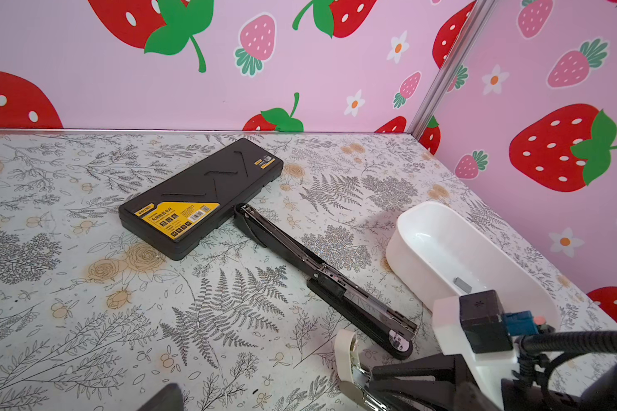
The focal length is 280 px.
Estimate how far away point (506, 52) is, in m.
0.670
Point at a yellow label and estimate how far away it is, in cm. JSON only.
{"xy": [173, 218], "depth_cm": 34.0}
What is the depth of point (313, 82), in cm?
60.7
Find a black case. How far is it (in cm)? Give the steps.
Position in the image: (229, 177)
Edges: (140, 237), (280, 159)
Size in the image = √((280 − 140)² + (237 − 159)²) = 160 px
Actual size ≈ 24.3 cm
Depth = focal length × actual size ÷ size in the image = 280 × 24.3 ÷ 160 = 42.5 cm
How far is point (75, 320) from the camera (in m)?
0.263
